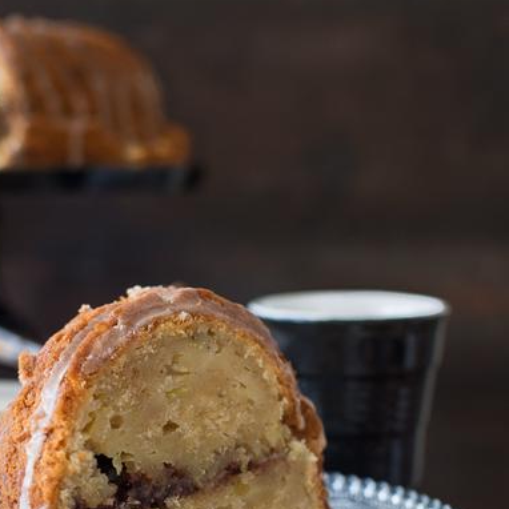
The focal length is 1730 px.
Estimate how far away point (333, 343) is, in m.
0.585
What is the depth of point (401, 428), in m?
0.605
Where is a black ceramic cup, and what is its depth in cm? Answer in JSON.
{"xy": [364, 373], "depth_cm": 58.9}
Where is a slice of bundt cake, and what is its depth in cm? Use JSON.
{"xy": [152, 463], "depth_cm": 48.2}
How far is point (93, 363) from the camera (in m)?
0.464
